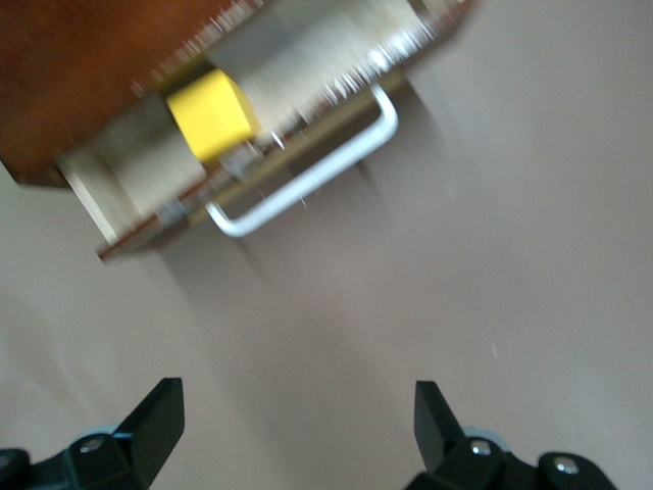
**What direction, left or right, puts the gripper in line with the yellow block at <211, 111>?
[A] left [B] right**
[A] left

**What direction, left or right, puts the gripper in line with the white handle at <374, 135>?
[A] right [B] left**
[A] right

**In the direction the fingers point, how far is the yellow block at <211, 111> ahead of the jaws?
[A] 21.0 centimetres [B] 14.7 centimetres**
[B] 14.7 centimetres

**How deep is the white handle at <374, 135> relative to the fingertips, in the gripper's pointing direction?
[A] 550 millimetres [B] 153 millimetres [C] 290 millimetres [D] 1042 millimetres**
[B] 153 millimetres

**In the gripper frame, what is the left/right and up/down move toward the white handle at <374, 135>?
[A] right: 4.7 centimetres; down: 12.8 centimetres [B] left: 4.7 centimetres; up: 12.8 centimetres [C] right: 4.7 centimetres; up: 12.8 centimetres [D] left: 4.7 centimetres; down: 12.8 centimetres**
[C] right: 4.7 centimetres; up: 12.8 centimetres

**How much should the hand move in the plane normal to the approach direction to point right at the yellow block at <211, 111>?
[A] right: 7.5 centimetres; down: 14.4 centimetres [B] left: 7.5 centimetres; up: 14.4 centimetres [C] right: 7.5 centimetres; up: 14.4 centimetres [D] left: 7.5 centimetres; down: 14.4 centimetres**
[B] left: 7.5 centimetres; up: 14.4 centimetres

